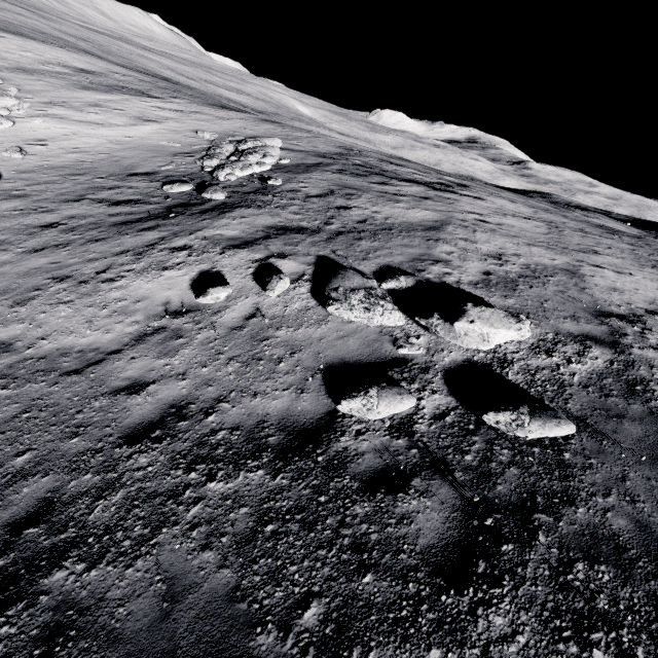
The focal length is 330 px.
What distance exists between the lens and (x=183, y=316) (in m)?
6.73

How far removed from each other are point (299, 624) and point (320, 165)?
15.9m

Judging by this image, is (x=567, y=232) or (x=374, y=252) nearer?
(x=374, y=252)

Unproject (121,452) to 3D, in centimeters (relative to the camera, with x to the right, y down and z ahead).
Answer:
(-279, 167, 444)

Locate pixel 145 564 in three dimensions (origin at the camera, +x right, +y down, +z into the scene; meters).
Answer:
(-1.89, 2.43, 3.38)

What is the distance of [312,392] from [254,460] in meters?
1.30

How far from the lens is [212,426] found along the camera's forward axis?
473 cm

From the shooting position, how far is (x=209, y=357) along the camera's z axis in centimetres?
583

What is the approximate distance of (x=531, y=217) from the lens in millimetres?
17156

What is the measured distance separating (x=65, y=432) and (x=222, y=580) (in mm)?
3281

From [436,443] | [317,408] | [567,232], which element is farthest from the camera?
[567,232]

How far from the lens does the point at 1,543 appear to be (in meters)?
3.60

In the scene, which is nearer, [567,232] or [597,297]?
[597,297]

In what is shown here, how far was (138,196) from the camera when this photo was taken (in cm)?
1163

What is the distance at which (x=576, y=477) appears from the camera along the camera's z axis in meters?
4.02

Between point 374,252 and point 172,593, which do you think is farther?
point 374,252

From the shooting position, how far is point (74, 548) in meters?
3.54

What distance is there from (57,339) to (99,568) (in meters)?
4.77

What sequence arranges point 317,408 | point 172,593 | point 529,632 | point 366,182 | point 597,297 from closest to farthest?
point 529,632, point 172,593, point 317,408, point 597,297, point 366,182

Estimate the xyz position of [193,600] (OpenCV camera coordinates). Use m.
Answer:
(-1.28, 2.58, 3.12)

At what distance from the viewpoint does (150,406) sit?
5.06 m

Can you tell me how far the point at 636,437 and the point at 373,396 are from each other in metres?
3.62

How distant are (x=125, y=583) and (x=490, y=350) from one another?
5.95 m
